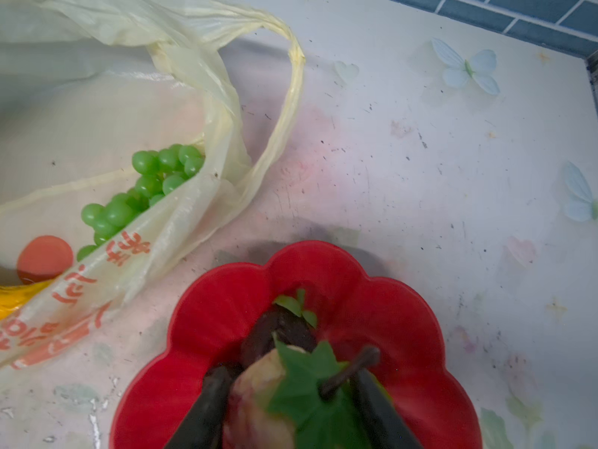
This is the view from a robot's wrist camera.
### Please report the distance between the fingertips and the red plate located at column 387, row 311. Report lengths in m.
0.157 meters

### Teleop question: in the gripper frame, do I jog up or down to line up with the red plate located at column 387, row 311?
down

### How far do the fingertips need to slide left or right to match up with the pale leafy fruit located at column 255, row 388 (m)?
left by 0.008 meters

